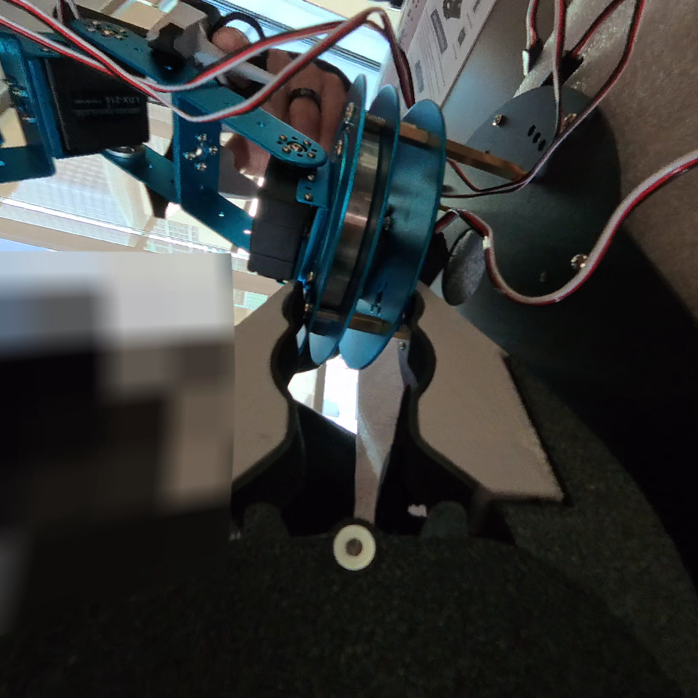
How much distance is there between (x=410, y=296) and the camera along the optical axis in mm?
113

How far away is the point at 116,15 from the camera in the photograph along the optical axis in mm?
2602

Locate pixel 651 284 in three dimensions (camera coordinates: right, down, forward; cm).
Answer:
(7.4, -1.6, 8.5)

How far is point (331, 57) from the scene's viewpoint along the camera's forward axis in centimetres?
376.4

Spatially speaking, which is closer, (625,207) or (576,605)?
(576,605)

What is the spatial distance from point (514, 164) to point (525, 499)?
0.126m

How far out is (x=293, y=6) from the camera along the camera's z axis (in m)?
3.512

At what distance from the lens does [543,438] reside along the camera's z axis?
72 millimetres

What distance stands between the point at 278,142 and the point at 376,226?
0.064 metres

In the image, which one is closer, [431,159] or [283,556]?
[283,556]

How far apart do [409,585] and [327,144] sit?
0.258m

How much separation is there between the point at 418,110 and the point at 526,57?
82 mm

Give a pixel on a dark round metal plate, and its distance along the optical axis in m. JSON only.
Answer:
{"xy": [546, 186], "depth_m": 0.125}

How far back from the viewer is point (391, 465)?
0.693 ft

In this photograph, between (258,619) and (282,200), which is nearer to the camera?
(258,619)

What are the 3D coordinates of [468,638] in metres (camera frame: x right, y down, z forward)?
(0.014, 0.034, 0.046)

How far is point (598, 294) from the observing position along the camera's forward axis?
9.9cm

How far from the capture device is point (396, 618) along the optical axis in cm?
4.8
